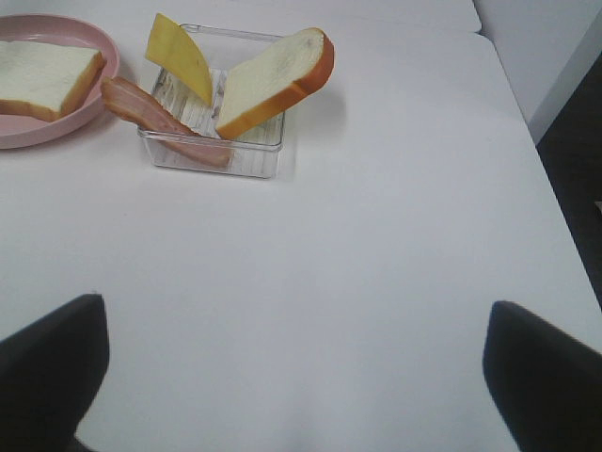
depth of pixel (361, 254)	41.3 cm
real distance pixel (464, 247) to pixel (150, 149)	29.9 cm
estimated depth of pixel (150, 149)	43.2 cm
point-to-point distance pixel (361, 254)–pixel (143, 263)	18.5 cm
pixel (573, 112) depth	52.7 cm
